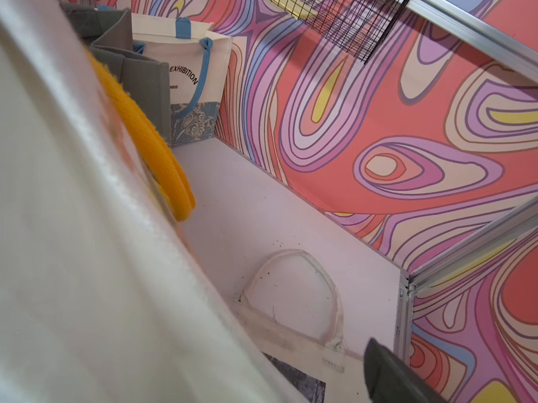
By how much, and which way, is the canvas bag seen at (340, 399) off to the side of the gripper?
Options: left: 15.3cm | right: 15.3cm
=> right: 15.3cm
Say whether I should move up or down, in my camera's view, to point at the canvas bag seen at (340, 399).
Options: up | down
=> down
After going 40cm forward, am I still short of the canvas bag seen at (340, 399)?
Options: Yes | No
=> No
